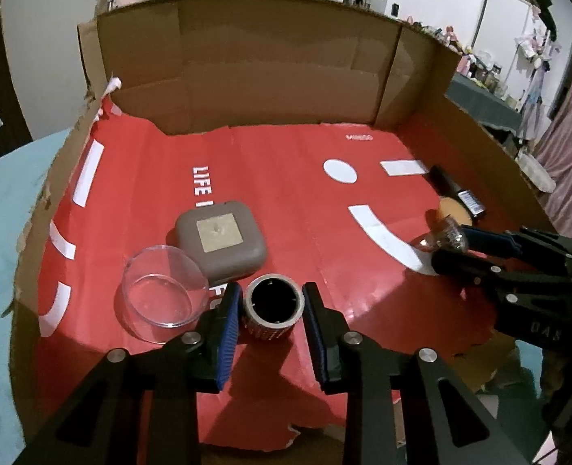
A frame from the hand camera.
The estimated depth of the surface at (381, 191) from the camera is 0.211 metres.
The direct distance between the taupe square case at (220, 242) and the cardboard box at (256, 84) works out to 0.158 metres.
Measured point to point, the surface at (105, 42) and the surface at (457, 130) are 0.358 metres apart.
